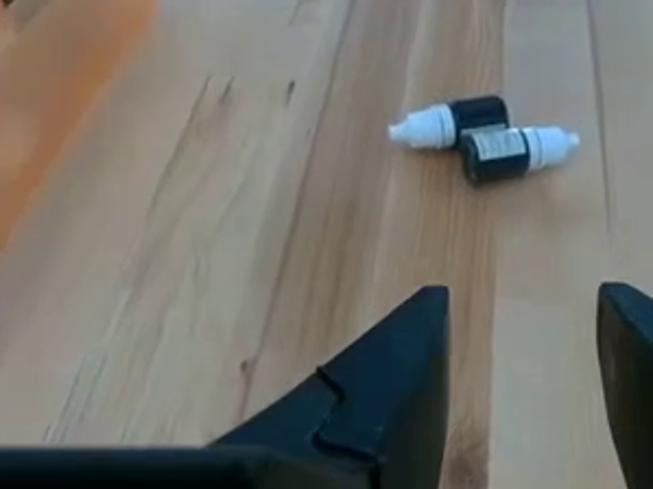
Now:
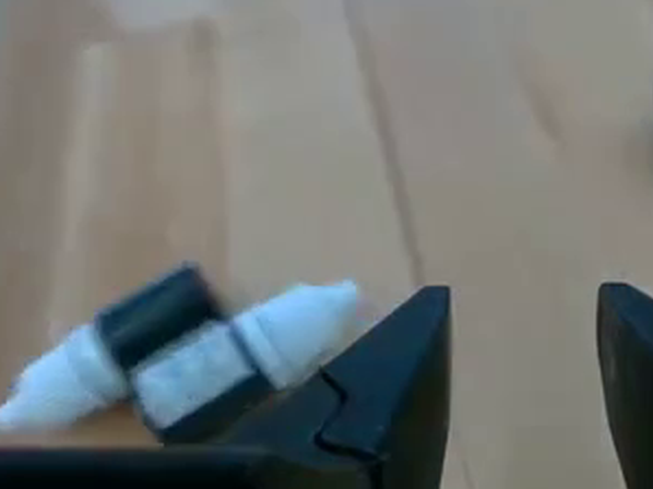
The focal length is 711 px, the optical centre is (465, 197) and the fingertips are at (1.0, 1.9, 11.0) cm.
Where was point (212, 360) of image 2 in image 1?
[509, 140]
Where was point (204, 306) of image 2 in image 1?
[503, 117]
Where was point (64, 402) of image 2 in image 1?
[428, 134]
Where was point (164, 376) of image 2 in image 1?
[485, 138]
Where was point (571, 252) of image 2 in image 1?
out of view
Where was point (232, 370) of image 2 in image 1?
[517, 147]
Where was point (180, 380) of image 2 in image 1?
[492, 142]
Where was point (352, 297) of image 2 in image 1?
[575, 145]
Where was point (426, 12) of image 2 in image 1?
[634, 25]
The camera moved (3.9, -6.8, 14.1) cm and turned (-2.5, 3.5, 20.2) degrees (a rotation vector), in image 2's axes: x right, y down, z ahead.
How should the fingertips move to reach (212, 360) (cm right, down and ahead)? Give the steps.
In image 1: (509, 140)
Lens distortion: small
Corrected for the turn = (509, 140) rotated by (2.5, -3.5, -20.2) degrees = (439, 105)
Shift in y = 105 - 360 = -255 px
Pixels from centre = 105 - 197 = -92 px
Depth = (focal length * move down - pixels from centre * move ahead) / shift = (711 * (-6.8) - (-92) * 14.1) / (-255) = (-4834.8 - (-1297.2)) / (-255) = -3537.6 / (-255) = 13.9 cm
Right of the camera = (x - centre x) * depth / focal length = (212 - 465) * 13.9 / 711 = -4.9 cm
Down from the camera = (y - centre y) * depth / focal length = (360 - 197) * 13.9 / 711 = 3.2 cm
From the fingertips = (right, down, depth) - fingertips = (-4.9, 3.2, 13.9) - (1.0, 1.9, 11.0) = (-5.9, 1.3, 2.9) cm
Is that point where the fingertips would close? no
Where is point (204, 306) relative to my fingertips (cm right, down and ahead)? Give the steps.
In image 1: (503, 117)
Lens distortion: small
Corrected for the turn = (503, 117) rotated by (2.5, -3.5, -20.2) degrees = (425, 85)
Shift in x = 425 - 204 = 221 px
Pixels from centre = 425 - 465 = -40 px
Depth = (focal length * move right - pixels from centre * move ahead) / shift = (711 * 3.9 - (-40) * 14.1) / 221 = (2772.9 - (-564)) / 221 = 3336.9 / 221 = 15.1 cm
Right of the camera = (x - centre x) * depth / focal length = (204 - 465) * 15.1 / 711 = -5.5 cm
Down from the camera = (y - centre y) * depth / focal length = (306 - 197) * 15.1 / 711 = 2.3 cm
From the fingertips = (right, down, depth) - fingertips = (-5.5, 2.3, 15.1) - (1.0, 1.9, 11.0) = (-6.5, 0.4, 4.1) cm
Is that point where the fingertips would close? no
